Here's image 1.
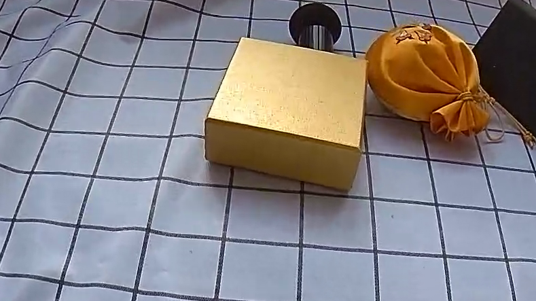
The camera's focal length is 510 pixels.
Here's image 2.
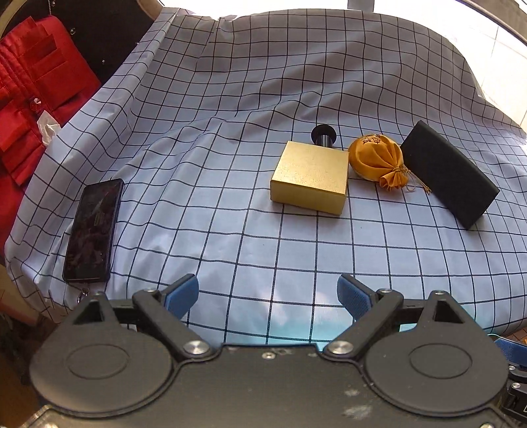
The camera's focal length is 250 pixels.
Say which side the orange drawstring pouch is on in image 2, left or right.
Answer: Right.
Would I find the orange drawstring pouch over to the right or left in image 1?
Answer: Right.
